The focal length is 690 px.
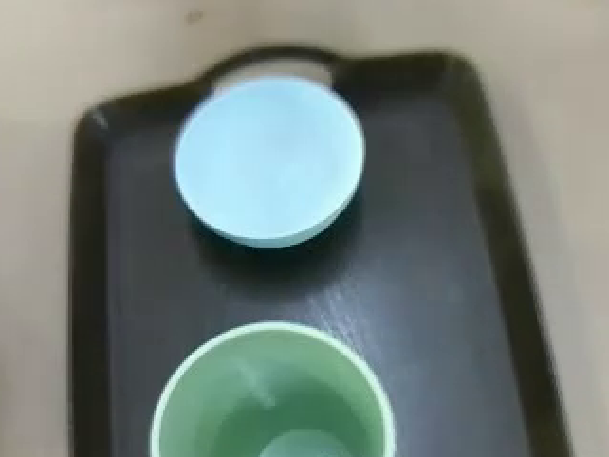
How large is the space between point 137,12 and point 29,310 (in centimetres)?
26.9

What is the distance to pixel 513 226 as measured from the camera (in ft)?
1.361

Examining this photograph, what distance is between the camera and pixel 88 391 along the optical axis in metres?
0.395

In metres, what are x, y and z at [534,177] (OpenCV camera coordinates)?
(0.158, -0.038, 0.460)

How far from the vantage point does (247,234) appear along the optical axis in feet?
1.266

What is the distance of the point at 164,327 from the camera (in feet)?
1.394

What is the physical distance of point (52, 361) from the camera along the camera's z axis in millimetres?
425

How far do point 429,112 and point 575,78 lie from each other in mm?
124

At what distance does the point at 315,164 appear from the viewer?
15.95 inches

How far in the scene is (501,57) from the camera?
0.508m

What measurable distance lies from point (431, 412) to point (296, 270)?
12.2 centimetres

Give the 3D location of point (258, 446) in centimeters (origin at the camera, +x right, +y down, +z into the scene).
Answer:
(-2.5, 12.0, 36.8)

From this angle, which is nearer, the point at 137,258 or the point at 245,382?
the point at 245,382

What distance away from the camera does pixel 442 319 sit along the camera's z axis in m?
0.414

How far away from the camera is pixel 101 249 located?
449 mm

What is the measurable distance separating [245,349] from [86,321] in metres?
0.190

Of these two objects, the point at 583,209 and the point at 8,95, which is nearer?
the point at 583,209

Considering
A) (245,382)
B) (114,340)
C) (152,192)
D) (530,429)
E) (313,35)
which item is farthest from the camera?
(313,35)

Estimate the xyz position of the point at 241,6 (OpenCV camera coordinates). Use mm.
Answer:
(-50, -184, 548)

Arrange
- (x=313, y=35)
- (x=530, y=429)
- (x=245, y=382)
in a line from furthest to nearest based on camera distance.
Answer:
(x=313, y=35)
(x=530, y=429)
(x=245, y=382)

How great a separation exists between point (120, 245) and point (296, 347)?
22.8cm

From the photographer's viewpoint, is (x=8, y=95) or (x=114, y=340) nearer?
(x=114, y=340)

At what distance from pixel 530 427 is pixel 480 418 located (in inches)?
1.19
